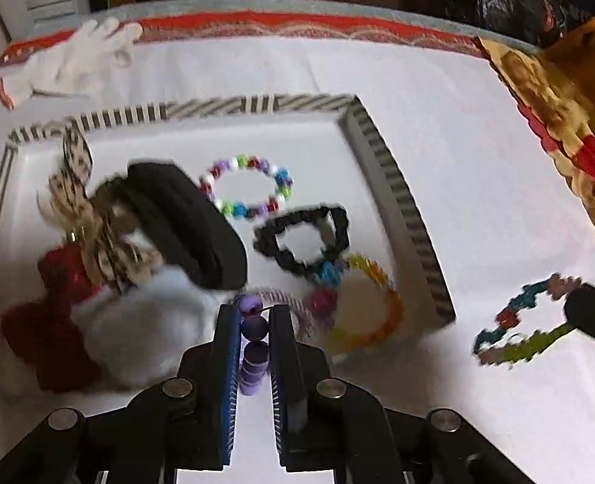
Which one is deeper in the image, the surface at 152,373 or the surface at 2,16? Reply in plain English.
That's the surface at 2,16.
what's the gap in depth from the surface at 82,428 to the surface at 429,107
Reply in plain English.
Around 35.0 centimeters deeper.
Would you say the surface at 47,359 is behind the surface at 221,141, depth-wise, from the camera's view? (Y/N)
N
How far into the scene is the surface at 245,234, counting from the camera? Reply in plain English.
I'd estimate 28.2 centimeters.
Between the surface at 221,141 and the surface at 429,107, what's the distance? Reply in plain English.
Around 25.8 centimeters.
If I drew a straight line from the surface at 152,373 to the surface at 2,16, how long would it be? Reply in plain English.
It comes to 89.1 centimeters.
